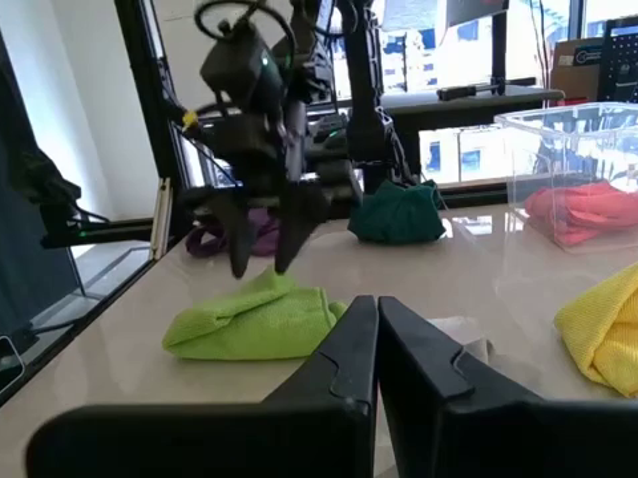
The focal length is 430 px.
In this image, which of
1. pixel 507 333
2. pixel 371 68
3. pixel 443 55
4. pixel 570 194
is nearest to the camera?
pixel 507 333

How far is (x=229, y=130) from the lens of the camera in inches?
14.72

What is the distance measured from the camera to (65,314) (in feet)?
7.685

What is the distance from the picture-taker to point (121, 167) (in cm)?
311.6

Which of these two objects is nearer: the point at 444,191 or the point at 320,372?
the point at 320,372

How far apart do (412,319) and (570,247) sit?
0.526 m

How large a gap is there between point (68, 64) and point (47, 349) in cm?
306.9

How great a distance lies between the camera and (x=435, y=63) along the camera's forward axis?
2.818m

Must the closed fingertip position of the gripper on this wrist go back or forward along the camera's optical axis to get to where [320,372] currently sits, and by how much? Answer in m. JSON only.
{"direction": "back", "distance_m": 0.040}

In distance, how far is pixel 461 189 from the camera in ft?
2.527

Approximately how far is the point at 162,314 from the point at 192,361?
0.119 meters

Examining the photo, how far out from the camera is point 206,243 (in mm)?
667

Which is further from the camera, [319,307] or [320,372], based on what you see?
[319,307]

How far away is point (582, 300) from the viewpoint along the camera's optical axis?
343 millimetres

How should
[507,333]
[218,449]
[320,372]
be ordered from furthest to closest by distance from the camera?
[507,333], [320,372], [218,449]

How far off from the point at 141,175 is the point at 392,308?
3.303m

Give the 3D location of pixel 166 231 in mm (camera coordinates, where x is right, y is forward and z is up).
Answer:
(-244, 714, 12)

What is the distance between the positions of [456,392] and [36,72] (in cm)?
322.1

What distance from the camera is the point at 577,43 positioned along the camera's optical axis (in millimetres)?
1968

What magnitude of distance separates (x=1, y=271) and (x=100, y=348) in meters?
2.089

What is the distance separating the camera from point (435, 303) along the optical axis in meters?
0.450

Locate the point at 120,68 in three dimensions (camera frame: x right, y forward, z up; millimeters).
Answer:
(-1289, 2889, 1111)

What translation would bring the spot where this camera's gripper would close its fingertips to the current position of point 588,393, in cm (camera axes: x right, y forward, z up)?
(18.0, 19.6, -9.3)

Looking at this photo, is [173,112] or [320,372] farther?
[173,112]

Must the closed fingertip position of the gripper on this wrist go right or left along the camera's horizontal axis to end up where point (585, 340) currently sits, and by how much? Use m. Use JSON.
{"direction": "right", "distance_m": 0.188}

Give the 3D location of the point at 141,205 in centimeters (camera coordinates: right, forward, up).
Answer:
(-127.1, 319.2, 24.3)

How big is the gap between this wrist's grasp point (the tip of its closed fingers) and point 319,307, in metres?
0.303
